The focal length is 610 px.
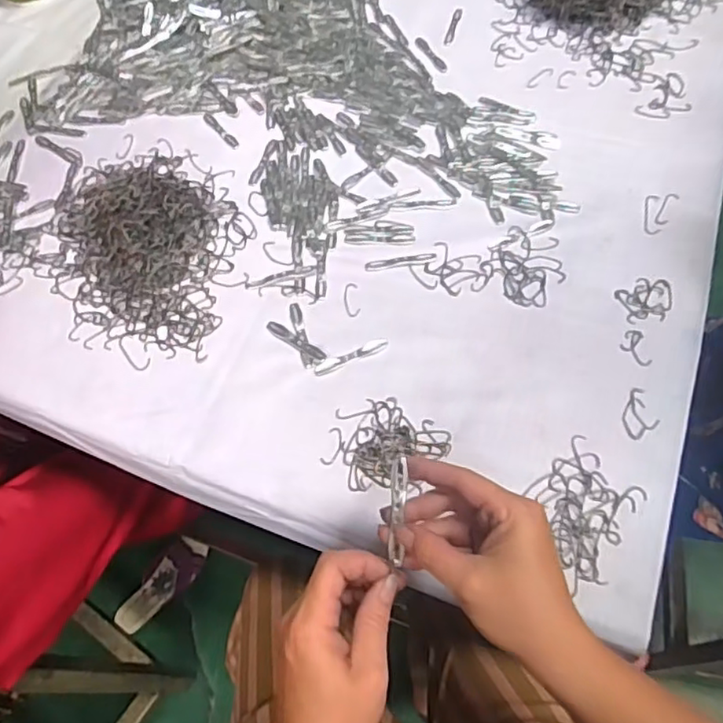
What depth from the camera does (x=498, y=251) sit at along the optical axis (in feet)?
1.969

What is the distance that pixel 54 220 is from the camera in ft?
2.096

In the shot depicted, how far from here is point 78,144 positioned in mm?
694

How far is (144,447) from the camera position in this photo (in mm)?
525

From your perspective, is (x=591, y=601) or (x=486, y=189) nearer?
(x=591, y=601)

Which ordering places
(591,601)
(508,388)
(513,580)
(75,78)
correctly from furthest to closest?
(75,78) > (508,388) > (591,601) > (513,580)

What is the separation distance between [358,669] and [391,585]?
2.04 inches

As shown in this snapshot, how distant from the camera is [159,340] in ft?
1.863

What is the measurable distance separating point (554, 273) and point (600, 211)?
93mm

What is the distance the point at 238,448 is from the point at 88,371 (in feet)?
0.537

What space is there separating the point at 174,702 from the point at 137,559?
271mm

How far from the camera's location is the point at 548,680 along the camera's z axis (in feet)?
1.022

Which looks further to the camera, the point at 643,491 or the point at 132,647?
the point at 132,647

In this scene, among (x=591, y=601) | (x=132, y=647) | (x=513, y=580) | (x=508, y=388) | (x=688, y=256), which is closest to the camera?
(x=513, y=580)

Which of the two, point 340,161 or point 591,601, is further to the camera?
point 340,161

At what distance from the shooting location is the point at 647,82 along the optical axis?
2.296ft

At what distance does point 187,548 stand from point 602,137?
40.87 inches

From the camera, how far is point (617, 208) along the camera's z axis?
0.618 metres

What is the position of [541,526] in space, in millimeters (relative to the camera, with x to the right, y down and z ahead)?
(98, 90, 337)

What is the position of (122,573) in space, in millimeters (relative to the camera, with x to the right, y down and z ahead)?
(-468, 415, 1198)

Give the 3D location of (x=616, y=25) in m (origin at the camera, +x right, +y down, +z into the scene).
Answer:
(0.307, -0.405, 0.741)

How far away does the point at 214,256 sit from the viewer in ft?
2.003

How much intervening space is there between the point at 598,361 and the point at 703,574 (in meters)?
0.862
